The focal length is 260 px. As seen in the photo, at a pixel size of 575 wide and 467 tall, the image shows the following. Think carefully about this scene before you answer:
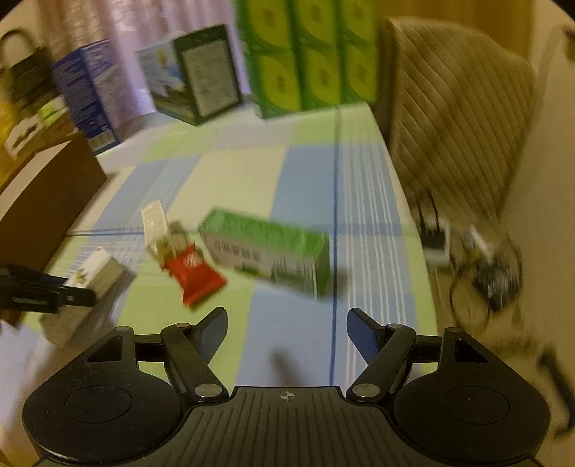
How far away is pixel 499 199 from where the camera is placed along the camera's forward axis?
2.024 ft

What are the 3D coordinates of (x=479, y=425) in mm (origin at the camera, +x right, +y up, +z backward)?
(41, -38, -37)

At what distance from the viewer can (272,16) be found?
12.77 inches

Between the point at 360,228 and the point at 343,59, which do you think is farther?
the point at 343,59

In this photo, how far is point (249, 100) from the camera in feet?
1.83

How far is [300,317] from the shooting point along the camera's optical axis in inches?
9.03

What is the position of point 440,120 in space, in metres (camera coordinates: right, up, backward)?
(0.364, 0.300, -0.509)

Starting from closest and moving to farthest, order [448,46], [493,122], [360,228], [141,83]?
[360,228] → [448,46] → [493,122] → [141,83]

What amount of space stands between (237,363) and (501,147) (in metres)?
0.78

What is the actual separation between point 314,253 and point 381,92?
20.04 inches

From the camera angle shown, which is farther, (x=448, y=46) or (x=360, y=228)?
(x=448, y=46)

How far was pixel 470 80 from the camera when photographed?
1.392 ft

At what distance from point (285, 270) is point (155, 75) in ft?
1.95

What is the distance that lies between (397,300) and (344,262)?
2.53 inches

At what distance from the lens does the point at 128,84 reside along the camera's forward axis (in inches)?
23.42

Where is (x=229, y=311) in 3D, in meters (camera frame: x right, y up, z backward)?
(-0.054, -0.061, -0.241)

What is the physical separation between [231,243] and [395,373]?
19.2 cm

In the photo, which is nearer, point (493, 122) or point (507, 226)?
point (493, 122)

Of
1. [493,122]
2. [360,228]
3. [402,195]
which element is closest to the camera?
[360,228]

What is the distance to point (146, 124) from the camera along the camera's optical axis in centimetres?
58.3

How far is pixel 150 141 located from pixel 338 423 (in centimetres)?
61.9

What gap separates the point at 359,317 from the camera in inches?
4.49

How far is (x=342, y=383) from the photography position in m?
0.19
